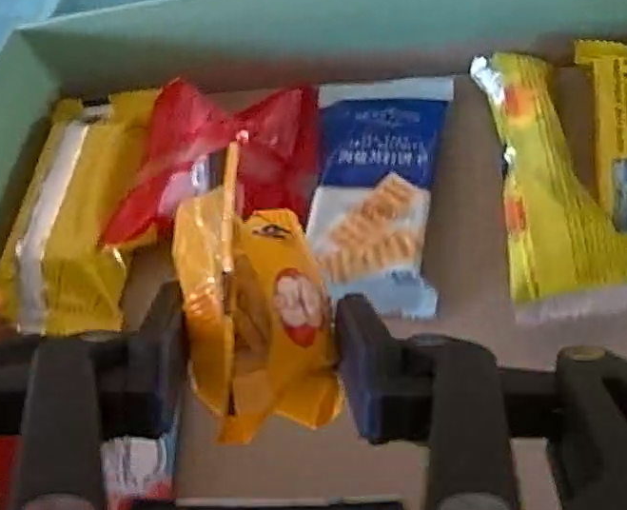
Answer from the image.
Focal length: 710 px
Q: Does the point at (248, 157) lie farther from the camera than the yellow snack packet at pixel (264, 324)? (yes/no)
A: yes
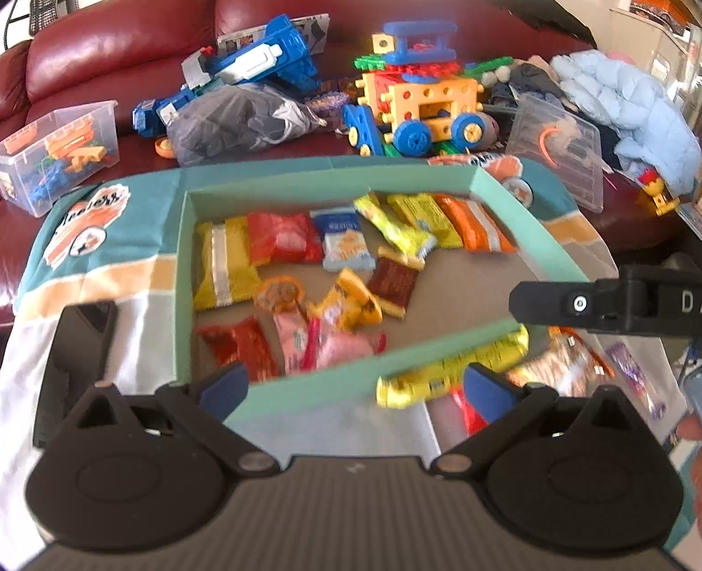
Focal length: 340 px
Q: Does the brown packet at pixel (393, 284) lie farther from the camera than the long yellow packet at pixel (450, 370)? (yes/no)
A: yes
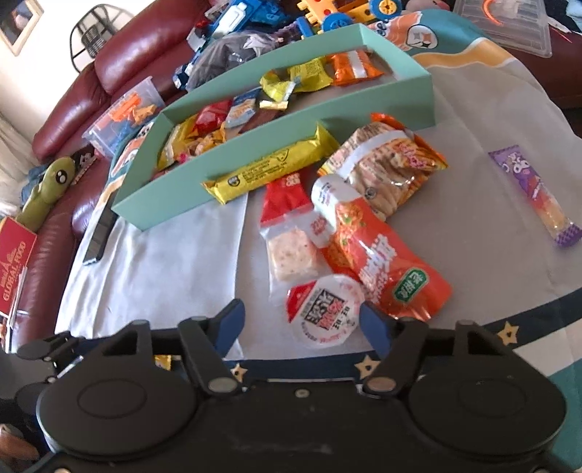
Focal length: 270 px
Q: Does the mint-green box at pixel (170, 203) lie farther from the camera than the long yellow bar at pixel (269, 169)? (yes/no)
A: yes
